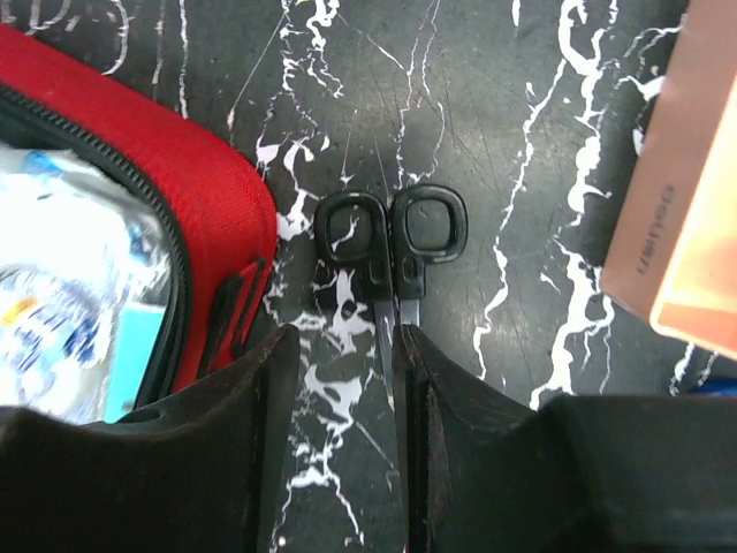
**Question:** In this picture, how far from the camera is the surface at <545, 95>? Roughly is fine.
**Answer:** The image puts the surface at <545, 95> at a depth of 17 cm.

**Question:** Is it more than 6 cm from the camera to the surface at <694, 524>? Answer yes or no.
**Answer:** No.

**Question:** how far is it the surface at <713, 81> to the surface at <545, 95>
Roughly is fine.
**Answer:** The direct distance between the surface at <713, 81> and the surface at <545, 95> works out to 5 cm.

**Question:** Please determine how far apart the surface at <492, 57> and the surface at <635, 25> are. Roughly is fine.
**Answer:** Measured point to point, the surface at <492, 57> and the surface at <635, 25> are 5 cm apart.

**Question:** Taking the surface at <456, 401> as the reference, how far behind it is the surface at <713, 81> in depth? Roughly is fine.
**Answer:** The depth of the surface at <713, 81> minus the depth of the surface at <456, 401> comes out to 6 cm.

**Question:** What's the range from the camera to the surface at <635, 25>? Roughly is fine.
**Answer:** By my estimate, the surface at <635, 25> is 16 cm from the camera.

